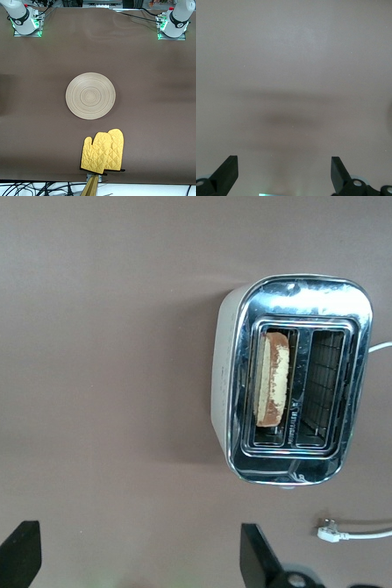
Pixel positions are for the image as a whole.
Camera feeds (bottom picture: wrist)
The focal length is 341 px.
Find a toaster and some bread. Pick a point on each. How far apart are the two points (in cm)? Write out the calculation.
Toaster: pixel (229, 383), depth ≈ 40.0 cm
Bread: pixel (272, 376), depth ≈ 34.5 cm
Gap in the image plane ≈ 3.3 cm
Depth gap = 40.0 − 34.5 = 5.5 cm
Total distance = √(gap in the image plane² + depth gap²) = √(3.3² + 5.5²) = 6.4 cm
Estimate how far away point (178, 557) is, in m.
0.668
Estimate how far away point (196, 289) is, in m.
0.535
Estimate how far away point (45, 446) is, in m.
0.606
